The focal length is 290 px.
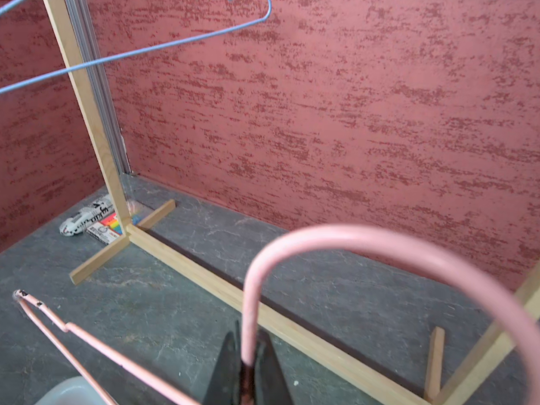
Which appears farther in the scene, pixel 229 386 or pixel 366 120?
pixel 366 120

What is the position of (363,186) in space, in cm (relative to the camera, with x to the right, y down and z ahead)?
(17.2, -3.0, 56.2)

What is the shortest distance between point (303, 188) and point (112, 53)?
55.8cm

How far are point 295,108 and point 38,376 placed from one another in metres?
0.58

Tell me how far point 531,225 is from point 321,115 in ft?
1.16

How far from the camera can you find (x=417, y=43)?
16.19 inches

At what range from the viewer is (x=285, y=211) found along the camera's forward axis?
2.232 ft

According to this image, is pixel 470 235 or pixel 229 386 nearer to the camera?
pixel 229 386

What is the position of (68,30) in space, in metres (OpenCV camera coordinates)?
(-0.298, -0.237, 0.388)

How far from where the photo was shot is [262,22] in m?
0.48

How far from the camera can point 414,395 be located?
0.40 metres

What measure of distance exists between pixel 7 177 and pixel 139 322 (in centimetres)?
45.6

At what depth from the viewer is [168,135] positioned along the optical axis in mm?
725

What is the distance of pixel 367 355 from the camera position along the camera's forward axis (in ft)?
1.57

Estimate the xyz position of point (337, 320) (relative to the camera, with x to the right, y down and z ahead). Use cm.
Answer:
(11.1, 18.6, 52.0)

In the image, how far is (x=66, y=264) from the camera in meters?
0.58

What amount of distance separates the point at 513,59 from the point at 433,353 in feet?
1.27

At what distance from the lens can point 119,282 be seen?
0.55 meters

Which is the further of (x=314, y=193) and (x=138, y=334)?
(x=314, y=193)

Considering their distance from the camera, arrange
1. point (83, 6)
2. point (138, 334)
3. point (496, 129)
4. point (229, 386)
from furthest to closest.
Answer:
1. point (83, 6)
2. point (138, 334)
3. point (496, 129)
4. point (229, 386)

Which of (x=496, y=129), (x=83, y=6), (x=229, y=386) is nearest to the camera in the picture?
(x=229, y=386)

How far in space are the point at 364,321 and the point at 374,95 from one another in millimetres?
350

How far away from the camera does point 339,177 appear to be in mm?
573
